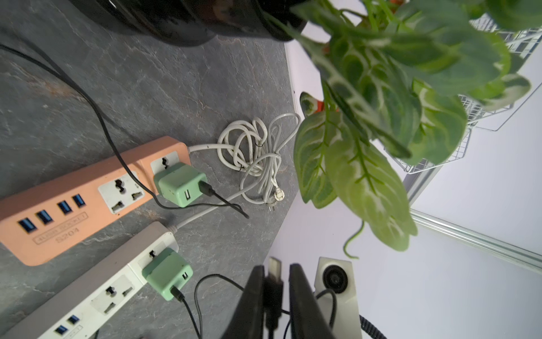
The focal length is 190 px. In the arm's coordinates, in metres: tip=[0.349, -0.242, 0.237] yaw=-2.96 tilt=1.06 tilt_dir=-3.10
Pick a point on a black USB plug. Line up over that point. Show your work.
Black USB plug: at (273, 284)
Going straight down, the gripper lands at: (78, 159)
Error right in the image ≈ -0.010 m (measured parallel to the ground, though from here the point appears right of the landing spot)
Error up in the image ≈ 0.015 m (measured parallel to the ground, though from here the point appears below the landing spot)
Image right, in the arm's axes = (cos(yaw), sin(yaw)) = (cos(-2.96), sin(-2.96)) = (-0.984, -0.181)
Image up, in the arm's axes = (-sin(yaw), cos(yaw)) = (0.181, -0.984)
Move = error right × image right + error up × image up = -0.010 × (-0.984, -0.181) + 0.015 × (0.181, -0.984) = (0.013, -0.013) m
Target = tip + move = (0.349, -0.242) + (0.013, -0.013) = (0.362, -0.255) m
Distance to move = √(0.013² + (-0.013)²) = 0.018 m
Already lined up (within 0.02 m)? 0.018 < 0.02, so yes
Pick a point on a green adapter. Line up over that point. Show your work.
Green adapter: at (167, 273)
Going straight down, the gripper lands at: (78, 159)
Error right in the image ≈ 0.002 m
Error up in the image ≈ -0.139 m
Image right, in the arm's axes = (cos(yaw), sin(yaw)) = (cos(-2.96), sin(-2.96)) = (-0.984, -0.181)
Image up, in the arm's axes = (-sin(yaw), cos(yaw)) = (0.181, -0.984)
Move = error right × image right + error up × image up = 0.002 × (-0.984, -0.181) + (-0.139) × (0.181, -0.984) = (-0.027, 0.136) m
Target = tip + move = (0.349, -0.242) + (-0.027, 0.136) = (0.322, -0.106) m
Distance to move = √((-0.027)² + 0.136²) = 0.139 m
Already lined up (within 0.02 m)? 0.139 ≥ 0.02, so no
